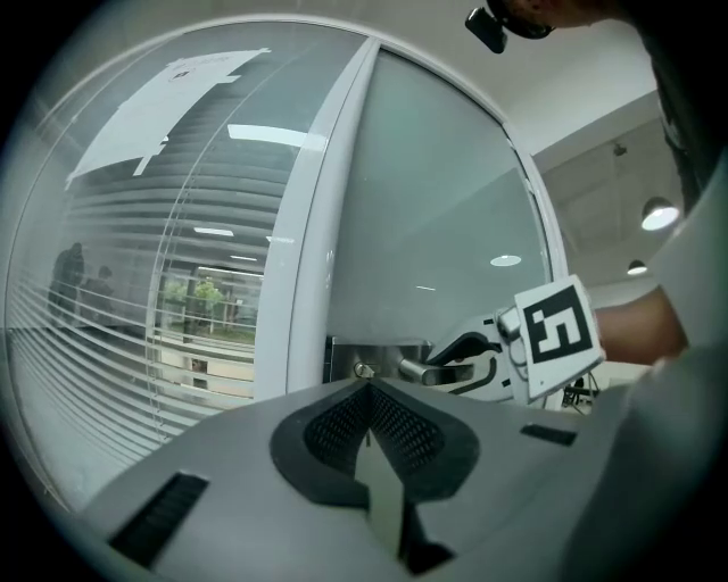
**Question:** Could you check which is nearer to the camera, the spot at pixel [488, 338] or the spot at pixel [394, 157]?
**Answer:** The spot at pixel [488, 338] is closest.

**Question:** Looking at this photo, what's the depth of the spot at pixel [331, 366] (inches)?
**Answer:** 7.8 in from the camera.

**Question:** Does the photo show a handle? (Y/N)
**Answer:** Y

